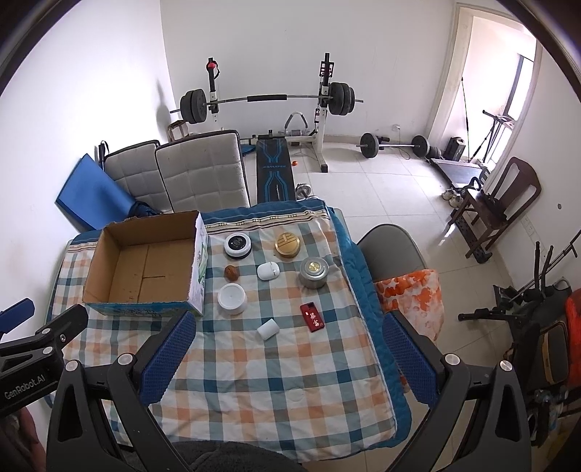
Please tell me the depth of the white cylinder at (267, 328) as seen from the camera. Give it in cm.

46.1cm.

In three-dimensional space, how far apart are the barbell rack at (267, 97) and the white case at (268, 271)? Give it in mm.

1644mm.

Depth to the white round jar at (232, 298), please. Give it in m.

0.492m.

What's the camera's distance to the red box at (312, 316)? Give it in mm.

491mm.

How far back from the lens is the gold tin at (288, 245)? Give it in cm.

58.0cm.

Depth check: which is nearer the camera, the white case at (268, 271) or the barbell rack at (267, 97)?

The white case.

